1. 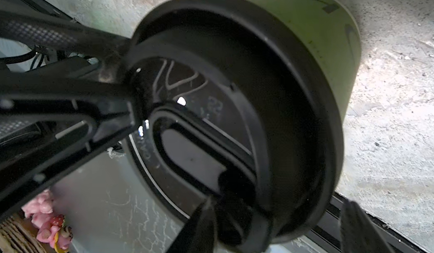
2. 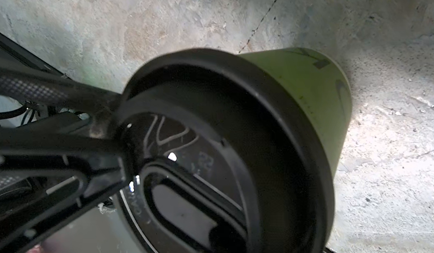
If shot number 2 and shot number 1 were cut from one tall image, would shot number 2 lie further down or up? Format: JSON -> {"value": "up"}
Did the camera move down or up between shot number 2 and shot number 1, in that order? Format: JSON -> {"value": "down"}
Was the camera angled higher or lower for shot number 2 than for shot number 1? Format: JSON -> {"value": "higher"}
